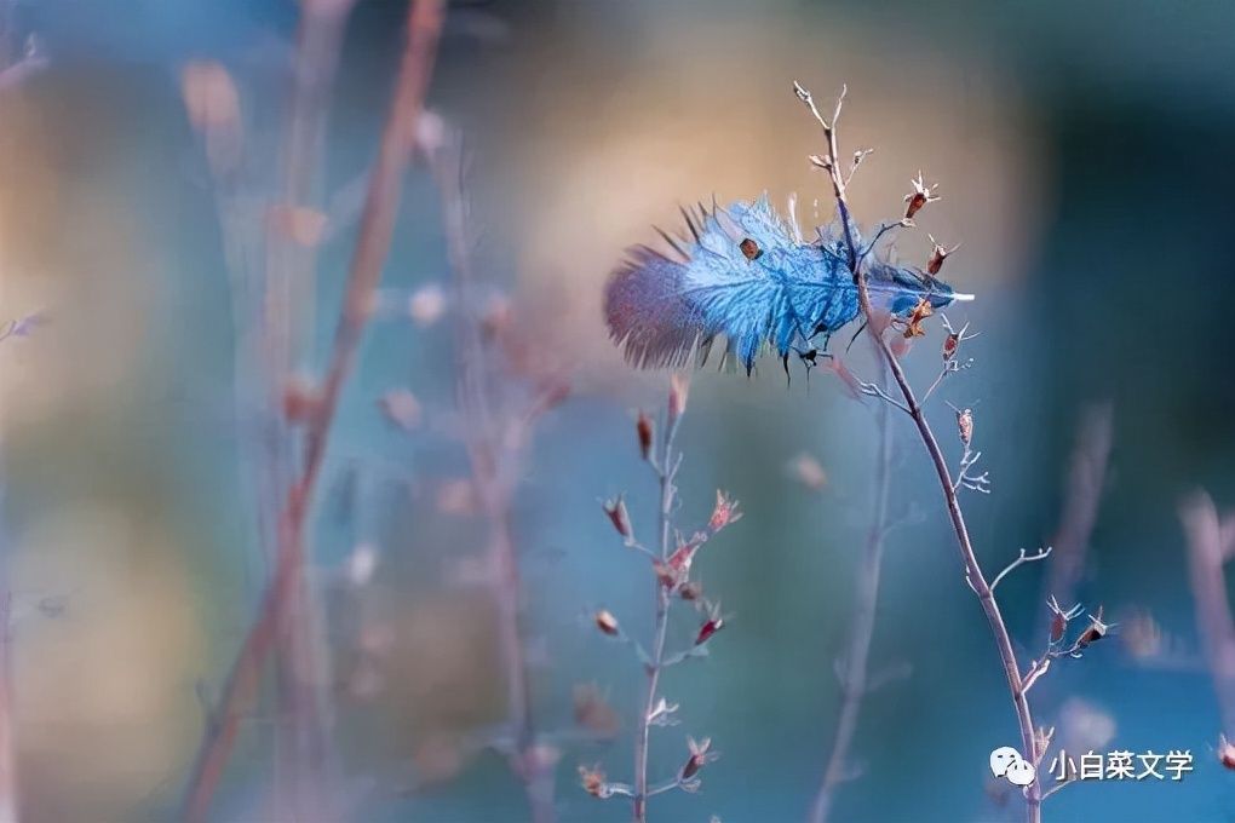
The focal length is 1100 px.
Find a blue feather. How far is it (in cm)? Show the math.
Pixel: (748, 291)
Endpoints: (605, 303), (966, 295)
Apparent size = sqrt((966 - 605)^2 + (303 - 295)^2) = 361 px
Actual size ≈ 5.2 cm
Distance = focal length * actual size / apparent size = 1100 * 5.2 / 361 = 15.8 cm
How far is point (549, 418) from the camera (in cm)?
16.4
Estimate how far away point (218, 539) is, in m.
0.164
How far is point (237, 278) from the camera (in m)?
0.163
